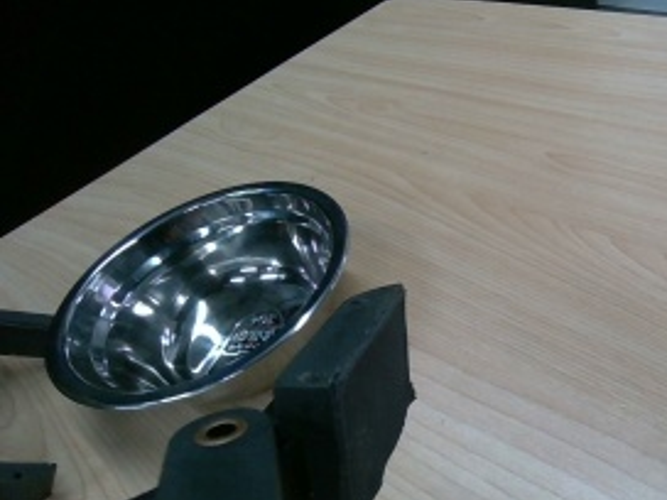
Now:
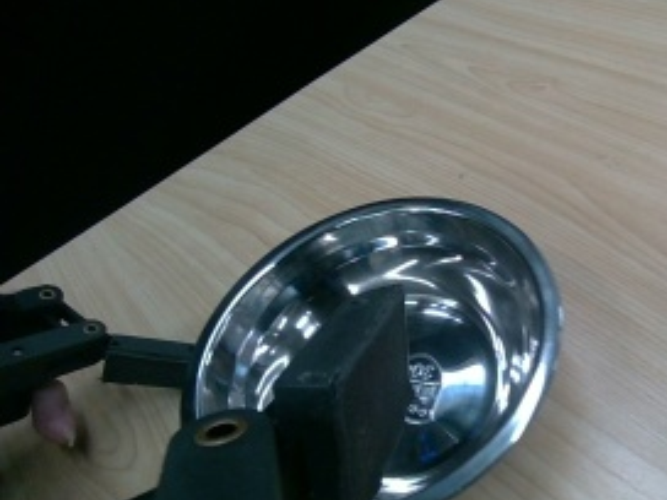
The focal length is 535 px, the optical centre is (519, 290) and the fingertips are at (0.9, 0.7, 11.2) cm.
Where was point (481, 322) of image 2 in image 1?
[310, 279]
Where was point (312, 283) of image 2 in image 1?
[171, 257]
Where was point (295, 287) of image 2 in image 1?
[154, 261]
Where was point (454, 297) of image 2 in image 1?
[284, 262]
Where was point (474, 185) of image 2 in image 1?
[322, 184]
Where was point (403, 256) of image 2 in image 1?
[248, 233]
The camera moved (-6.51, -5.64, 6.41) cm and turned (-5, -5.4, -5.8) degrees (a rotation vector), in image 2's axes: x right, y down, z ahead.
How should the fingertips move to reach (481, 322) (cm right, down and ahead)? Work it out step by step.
In image 1: (310, 279)
Lens distortion: small
With the camera's turn undone = (310, 279) rotated by (5, 5.4, 5.8) degrees = (369, 215)
Disparity in x = 369 − 481 = -112 px
Pixels from centre = 369 − 519 = -150 px
Depth = (focal length × move right − pixels from centre × move ahead) ÷ disparity = (535 × (-6.51) − (-150) × 6.41) ÷ (-112) = (-3482.85 − (-961.5)) ÷ (-112) = -2521.35 ÷ (-112) = 22.5 cm
Right of the camera = (x − centre x) × depth ÷ focal length = (481 − 519) × 22.5 ÷ 535 = -1.6 cm
Down from the camera = (y − centre y) × depth ÷ focal length = (322 − 290) × 22.5 ÷ 535 = 1.3 cm
Offset = (right, down, depth) − fingertips = (-1.6, 1.3, 22.5) − (0.9, 0.7, 11.2) = (-2.5, 0.6, 11.3) cm
Between the fingers? no
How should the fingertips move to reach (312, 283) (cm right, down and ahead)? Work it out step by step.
In image 1: (171, 257)
Lens distortion: small
With the camera's turn undone = (171, 257) rotated by (5, 5.4, 5.8) degrees = (242, 182)
Disparity in y = 182 − 283 = -101 px
Pixels from centre = 182 − 290 = -108 px
Depth = (focal length × move down − pixels from centre × move ahead) ÷ disparity = (535 × (-5.64) − (-108) × 6.41) ÷ (-101) = (-3017.4 − (-692.28)) ÷ (-101) = -2325.12 ÷ (-101) = 23.0 cm
Right of the camera = (x − centre x) × depth ÷ focal length = (312 − 519) × 23.0 ÷ 535 = -8.9 cm
Down from the camera = (y − centre y) × depth ÷ focal length = (283 − 290) × 23.0 ÷ 535 = -0.3 cm
Offset = (right, down, depth) − fingertips = (-8.9, -0.3, 23.0) − (0.9, 0.7, 11.2) = (-9.8, -1.0, 11.8) cm
Between the fingers? no
